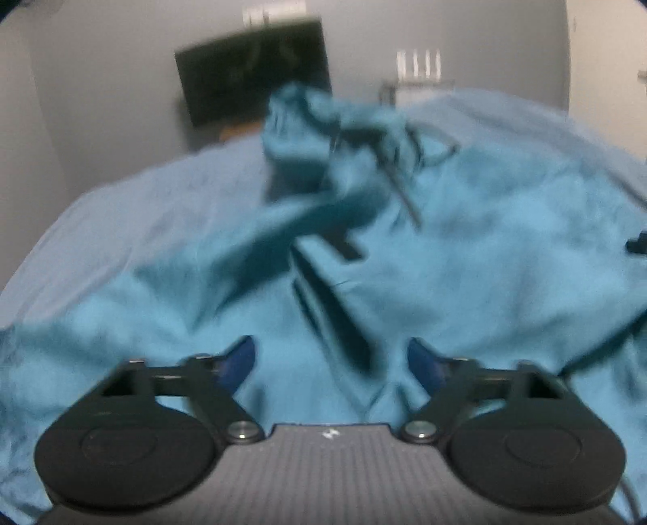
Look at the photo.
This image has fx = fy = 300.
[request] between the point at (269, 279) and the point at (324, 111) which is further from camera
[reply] the point at (324, 111)
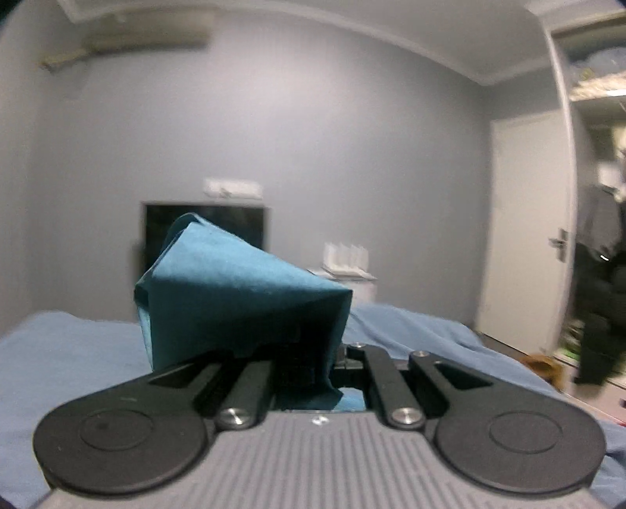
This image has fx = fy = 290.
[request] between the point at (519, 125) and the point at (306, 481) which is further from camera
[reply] the point at (519, 125)
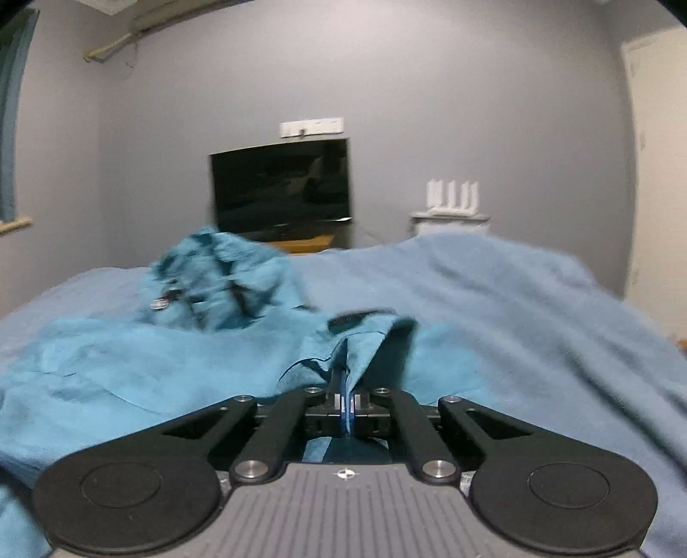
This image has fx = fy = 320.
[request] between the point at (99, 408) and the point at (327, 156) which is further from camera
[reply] the point at (327, 156)
